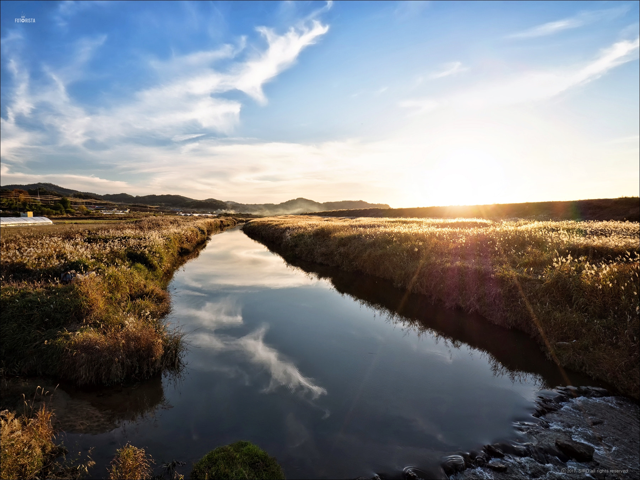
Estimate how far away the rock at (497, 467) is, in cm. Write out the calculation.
Edges: (486, 464), (506, 469)
Actual size ≈ 34.0 cm
Apparent size = √((506 − 486)² + (469 − 464)²) = 21 px
Focal length ≈ 280 px
Depth = focal length × actual size / apparent size = 280 × 34.0 / 21 = 453.3 cm
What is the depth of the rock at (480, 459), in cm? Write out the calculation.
Edges: (470, 457), (490, 457)
Actual size ≈ 34.0 cm
Apparent size = 490 − 470 = 20 px
Depth = focal length × actual size / apparent size = 280 × 34.0 / 20 = 476.0 cm
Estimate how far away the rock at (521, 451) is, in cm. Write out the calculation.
Edges: (512, 452), (530, 453)
Actual size ≈ 31.3 cm
Apparent size = √((530 − 512)² + (453 − 452)²) = 18 px
Depth = focal length × actual size / apparent size = 280 × 31.3 / 18 = 486.9 cm
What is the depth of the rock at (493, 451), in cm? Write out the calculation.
Edges: (483, 446), (503, 456)
Actual size ≈ 39.9 cm
Apparent size = √((503 − 483)² + (456 − 446)²) = 22 px
Depth = focal length × actual size / apparent size = 280 × 39.9 / 22 = 507.8 cm
